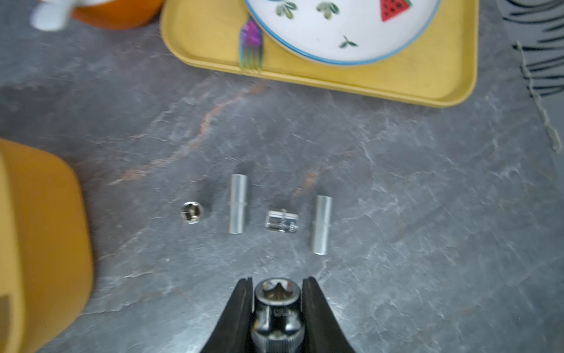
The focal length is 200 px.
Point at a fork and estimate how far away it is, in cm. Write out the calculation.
Pixel: (251, 45)
Edge pixels: (238, 43), (263, 43)
Span in the image = 263 − 238 = 25 px
Actual span ≈ 2.4 cm
Distance from the camera = focal length × actual span / span in the image = 200 × 2.4 / 25 = 19.2 cm
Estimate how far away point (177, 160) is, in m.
0.187
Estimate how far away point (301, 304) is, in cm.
8.2
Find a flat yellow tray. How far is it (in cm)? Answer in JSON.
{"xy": [397, 86], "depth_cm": 20.1}
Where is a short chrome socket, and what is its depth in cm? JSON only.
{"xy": [277, 309], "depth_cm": 6.9}
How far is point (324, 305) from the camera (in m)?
0.074
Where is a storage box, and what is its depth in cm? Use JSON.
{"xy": [45, 229], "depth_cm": 13.0}
